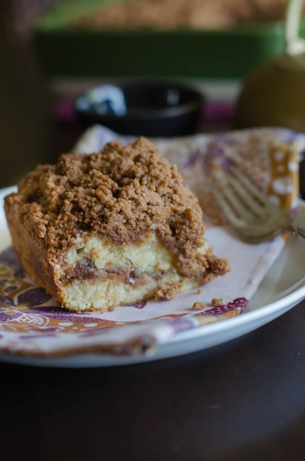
(1) Compute the real length of the black bowl at [142, 108]. Report lengths in cm.
Solution: Roughly 10 cm at its longest.
(2) Quick one: depth of the black bowl at [142, 108]? Report lengths in cm.
Solution: That's 62 cm.
